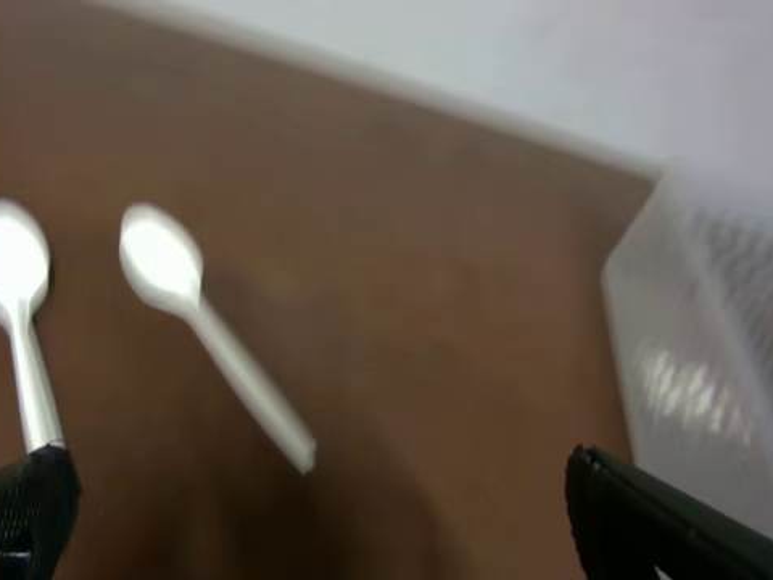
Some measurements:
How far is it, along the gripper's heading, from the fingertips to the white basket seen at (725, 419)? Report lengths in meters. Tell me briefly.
About 0.106 metres, forward only.

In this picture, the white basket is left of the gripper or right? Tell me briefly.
Right, judging by the image.

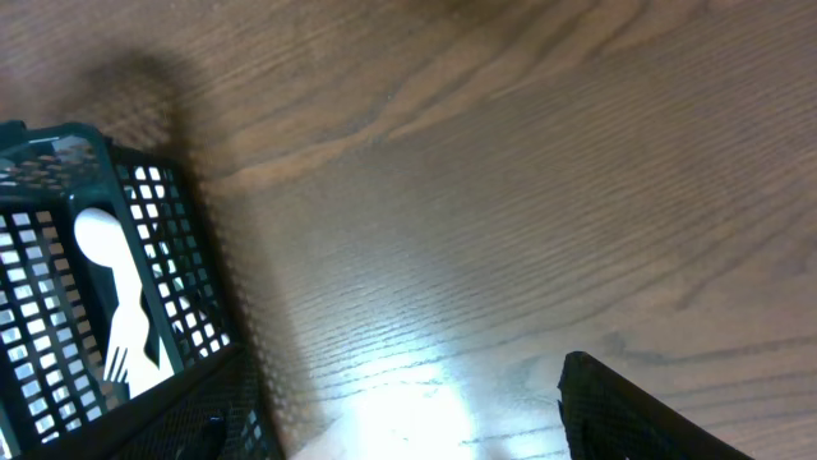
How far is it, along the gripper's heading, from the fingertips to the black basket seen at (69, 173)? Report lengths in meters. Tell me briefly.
About 0.195 metres, forward only.

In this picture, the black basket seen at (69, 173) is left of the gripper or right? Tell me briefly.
Left, judging by the image.

